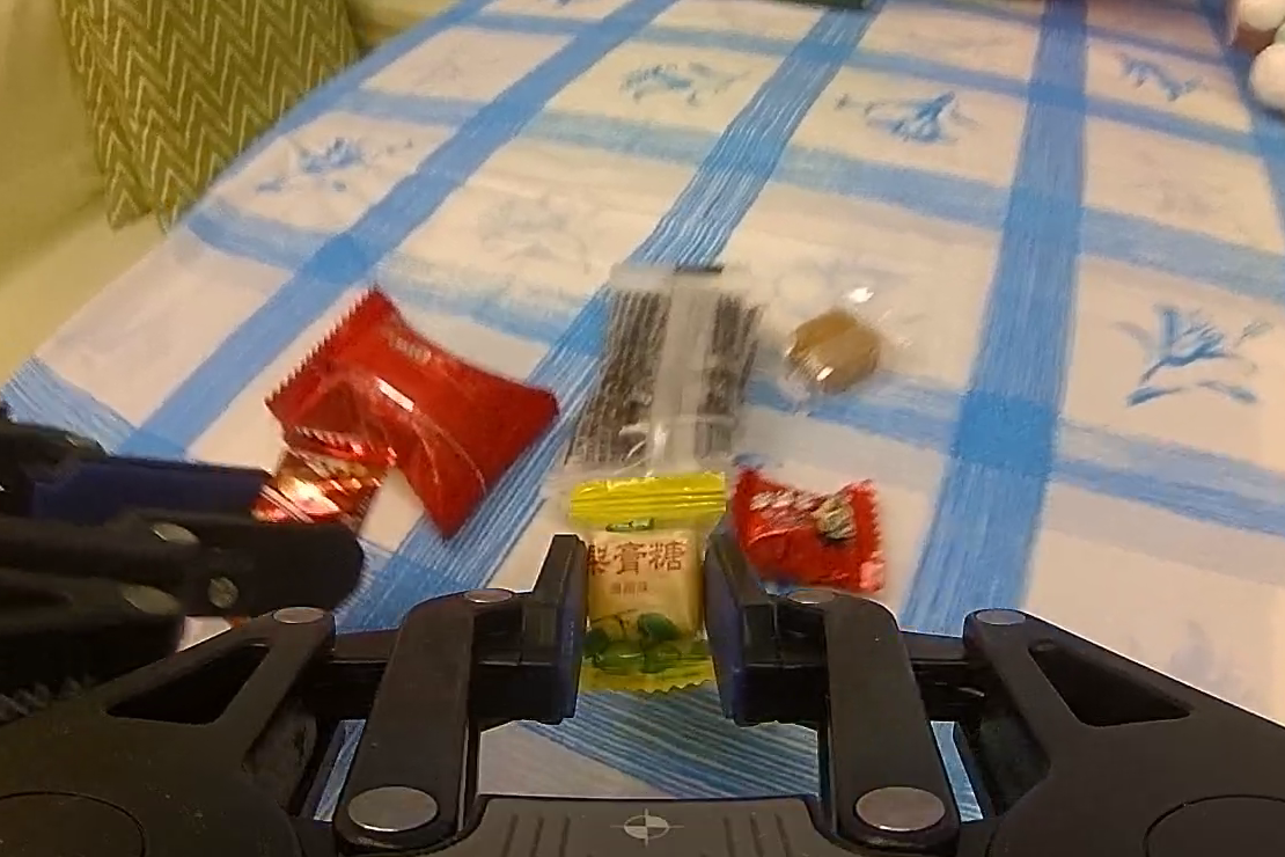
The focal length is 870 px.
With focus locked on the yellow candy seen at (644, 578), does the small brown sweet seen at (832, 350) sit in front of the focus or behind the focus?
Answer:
behind the focus
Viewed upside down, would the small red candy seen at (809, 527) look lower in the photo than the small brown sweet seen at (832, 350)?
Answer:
no
